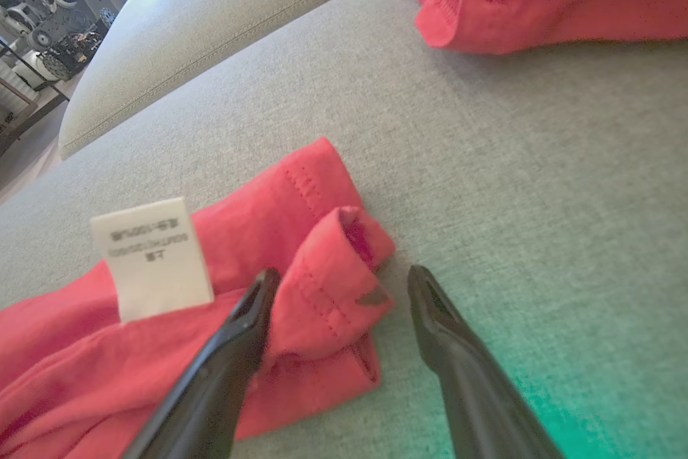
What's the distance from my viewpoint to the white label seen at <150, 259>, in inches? 3.7 in
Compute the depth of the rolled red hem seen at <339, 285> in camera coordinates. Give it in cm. 8.4 cm
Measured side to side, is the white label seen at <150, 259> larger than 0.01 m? yes
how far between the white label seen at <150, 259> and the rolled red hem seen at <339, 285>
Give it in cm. 5.7 cm
